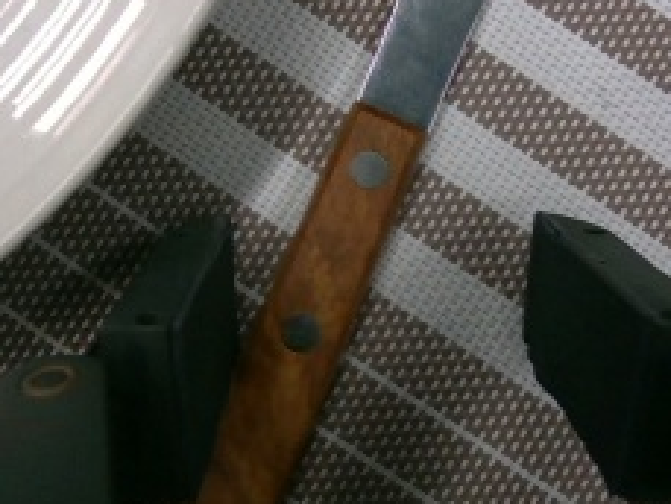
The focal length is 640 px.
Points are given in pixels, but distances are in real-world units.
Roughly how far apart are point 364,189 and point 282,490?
1.91 inches

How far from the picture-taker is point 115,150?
0.378 ft

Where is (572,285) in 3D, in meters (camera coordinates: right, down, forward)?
(0.031, 0.004, 0.083)

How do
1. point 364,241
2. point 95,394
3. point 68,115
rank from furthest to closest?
1. point 364,241
2. point 68,115
3. point 95,394

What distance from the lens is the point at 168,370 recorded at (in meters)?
0.068

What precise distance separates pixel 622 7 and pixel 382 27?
44 mm

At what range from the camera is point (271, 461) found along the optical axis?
94 millimetres

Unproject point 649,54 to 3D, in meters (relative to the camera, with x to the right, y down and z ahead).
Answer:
(0.057, -0.036, 0.114)

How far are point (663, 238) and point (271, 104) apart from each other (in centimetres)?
7.5

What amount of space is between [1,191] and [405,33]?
0.070 m

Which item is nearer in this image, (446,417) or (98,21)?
(98,21)

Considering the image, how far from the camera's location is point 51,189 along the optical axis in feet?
0.272

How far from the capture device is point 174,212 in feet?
0.380

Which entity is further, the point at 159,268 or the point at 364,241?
the point at 364,241

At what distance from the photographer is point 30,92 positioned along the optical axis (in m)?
0.089

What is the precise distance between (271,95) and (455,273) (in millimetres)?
47

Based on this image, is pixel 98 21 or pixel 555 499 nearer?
pixel 98 21

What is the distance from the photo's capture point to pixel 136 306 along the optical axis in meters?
0.071

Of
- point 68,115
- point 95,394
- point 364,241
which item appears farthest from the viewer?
point 364,241

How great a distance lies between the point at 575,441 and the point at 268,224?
0.068 meters

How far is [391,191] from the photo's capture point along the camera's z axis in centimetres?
10.6

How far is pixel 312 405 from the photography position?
9.4 cm

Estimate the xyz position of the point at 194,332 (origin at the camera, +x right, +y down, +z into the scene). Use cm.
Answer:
(-1.6, 0.9, 7.4)
